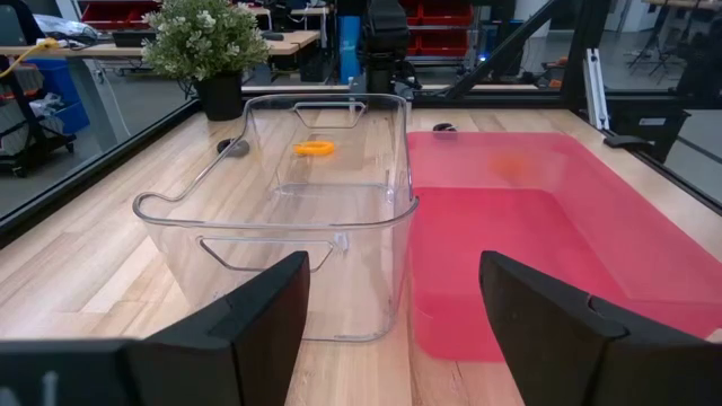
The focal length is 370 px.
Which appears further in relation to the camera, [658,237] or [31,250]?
[31,250]

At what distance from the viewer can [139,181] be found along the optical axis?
479 mm

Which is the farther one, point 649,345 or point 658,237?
point 658,237

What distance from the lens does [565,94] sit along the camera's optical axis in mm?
725

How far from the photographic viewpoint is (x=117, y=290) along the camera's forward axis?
0.307 meters

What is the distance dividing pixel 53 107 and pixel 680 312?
384.1 centimetres

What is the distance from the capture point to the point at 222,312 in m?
0.067

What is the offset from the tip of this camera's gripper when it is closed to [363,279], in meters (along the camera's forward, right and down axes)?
(0.112, -0.010, 0.025)

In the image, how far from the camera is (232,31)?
604 mm

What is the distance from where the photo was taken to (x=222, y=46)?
593 millimetres

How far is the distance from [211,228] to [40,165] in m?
3.471

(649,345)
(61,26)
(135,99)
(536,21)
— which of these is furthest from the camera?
(135,99)

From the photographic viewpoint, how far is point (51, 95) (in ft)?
9.544

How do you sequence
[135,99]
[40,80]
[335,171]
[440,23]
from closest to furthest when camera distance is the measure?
[335,171]
[40,80]
[135,99]
[440,23]

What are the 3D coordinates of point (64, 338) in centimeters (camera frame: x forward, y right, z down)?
(26.5, -22.0, 9.7)

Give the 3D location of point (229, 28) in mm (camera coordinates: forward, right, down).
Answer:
(599, -222, -294)

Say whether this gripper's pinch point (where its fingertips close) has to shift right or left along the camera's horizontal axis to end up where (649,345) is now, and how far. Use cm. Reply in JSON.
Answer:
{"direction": "right", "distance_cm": 3.4}

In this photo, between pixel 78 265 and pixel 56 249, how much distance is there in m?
0.044

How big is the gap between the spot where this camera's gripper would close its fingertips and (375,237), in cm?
8.7

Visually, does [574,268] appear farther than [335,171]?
No

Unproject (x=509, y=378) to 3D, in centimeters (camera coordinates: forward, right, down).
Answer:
(23.9, 9.6, 11.3)

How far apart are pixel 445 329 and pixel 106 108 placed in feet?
11.080

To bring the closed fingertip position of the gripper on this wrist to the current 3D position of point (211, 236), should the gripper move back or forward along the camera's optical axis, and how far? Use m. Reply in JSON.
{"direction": "forward", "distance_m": 0.093}

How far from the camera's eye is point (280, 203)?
426 millimetres

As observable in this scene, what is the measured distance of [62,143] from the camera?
2892 mm

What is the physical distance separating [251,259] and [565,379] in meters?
0.183

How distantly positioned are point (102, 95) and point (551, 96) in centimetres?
317.8
